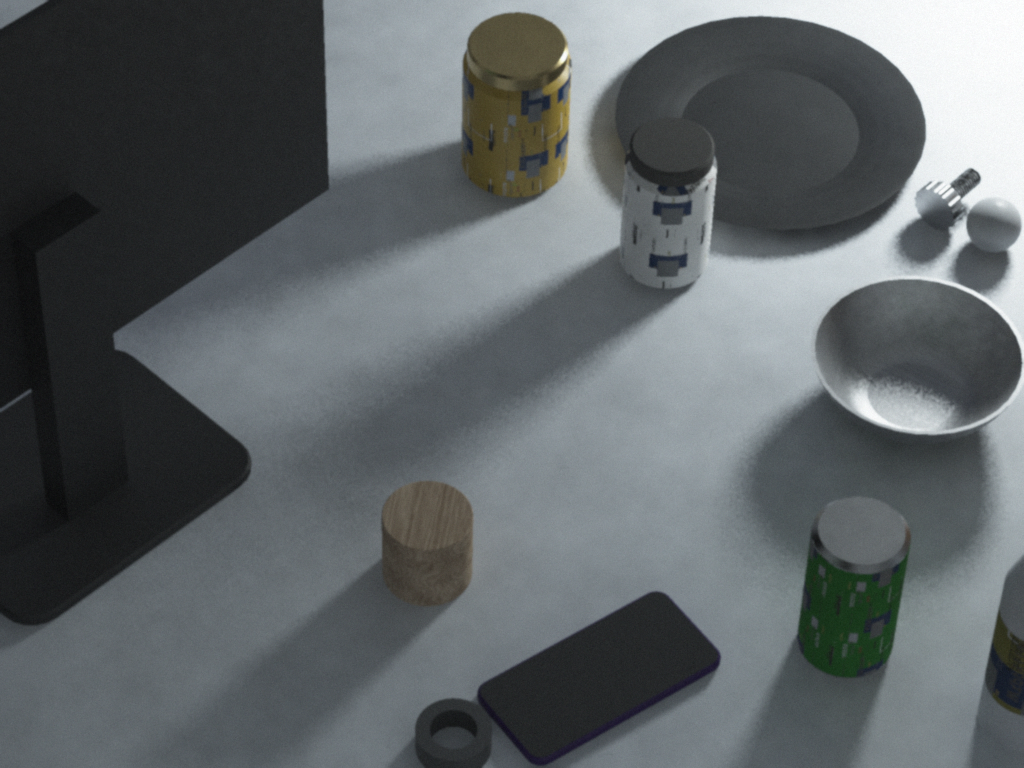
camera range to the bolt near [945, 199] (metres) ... 2.51
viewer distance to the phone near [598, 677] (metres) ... 2.23
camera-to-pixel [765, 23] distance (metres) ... 2.68
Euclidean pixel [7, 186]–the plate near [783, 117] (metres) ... 0.75
